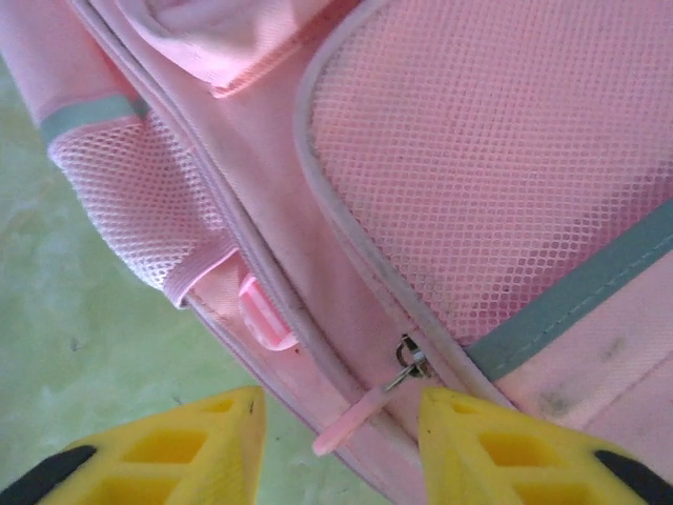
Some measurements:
Comparing the spot at [491, 228] with the spot at [185, 101], the object at greater depth is the spot at [185, 101].
Relative to the camera, the backpack near [473, 158] sits at a depth of 4.1 inches.
Measured point to point, the spot at [436, 490] and the backpack near [473, 158] are 3.0 inches apart.
Looking at the spot at [623, 397] and the spot at [466, 455], the one further back is the spot at [623, 397].
